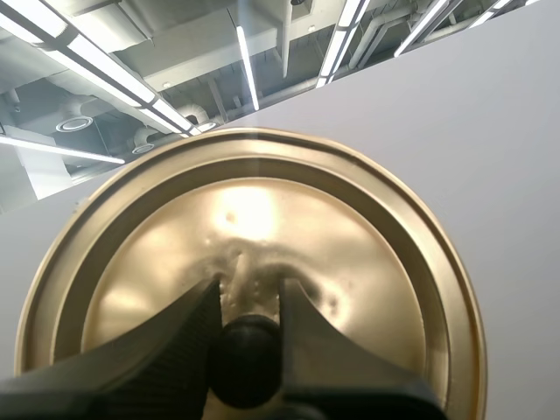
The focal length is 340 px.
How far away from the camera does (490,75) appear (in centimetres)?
33.5

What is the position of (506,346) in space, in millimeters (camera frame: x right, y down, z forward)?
(169, 106, 259)

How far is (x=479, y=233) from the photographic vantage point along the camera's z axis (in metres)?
0.290

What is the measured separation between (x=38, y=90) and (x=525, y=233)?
2722 mm

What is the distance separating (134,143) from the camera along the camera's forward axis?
2.910 m

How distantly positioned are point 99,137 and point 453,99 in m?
3.049

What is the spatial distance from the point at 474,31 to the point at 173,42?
2.282 metres

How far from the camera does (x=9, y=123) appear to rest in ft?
7.547

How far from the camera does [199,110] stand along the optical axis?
9.776ft

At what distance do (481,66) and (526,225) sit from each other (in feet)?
0.546

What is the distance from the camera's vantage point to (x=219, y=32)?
7.509ft

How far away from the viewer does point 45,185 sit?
234.4 centimetres

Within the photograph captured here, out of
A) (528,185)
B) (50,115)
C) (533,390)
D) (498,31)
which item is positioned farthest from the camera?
(50,115)

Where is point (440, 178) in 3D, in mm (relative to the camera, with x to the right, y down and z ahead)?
(140, -28, 307)

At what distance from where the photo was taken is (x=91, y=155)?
109.79 inches

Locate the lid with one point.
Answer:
(263, 219)

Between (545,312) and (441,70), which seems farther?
(441,70)

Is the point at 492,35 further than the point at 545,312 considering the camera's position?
Yes
